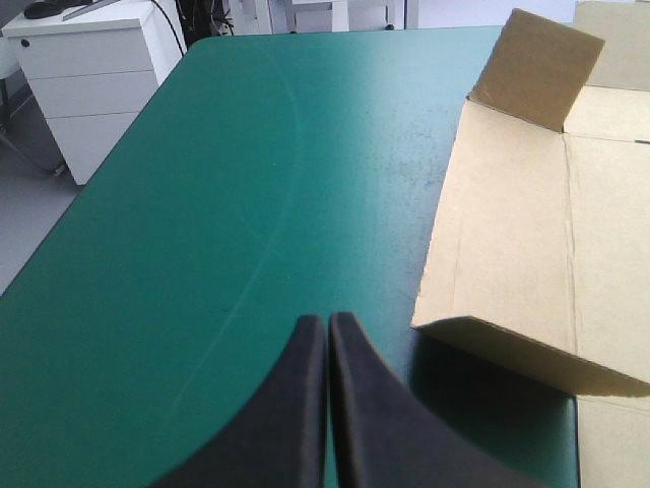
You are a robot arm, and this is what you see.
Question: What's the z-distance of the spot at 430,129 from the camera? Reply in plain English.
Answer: The image puts the spot at 430,129 at a depth of 50.8 centimetres.

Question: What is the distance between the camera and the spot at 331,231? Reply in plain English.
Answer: Along the camera's viewing axis, the spot at 331,231 is 40.1 centimetres out.

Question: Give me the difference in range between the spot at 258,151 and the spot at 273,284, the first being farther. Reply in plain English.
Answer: The front-to-back separation from the spot at 273,284 back to the spot at 258,151 is 13.7 centimetres.

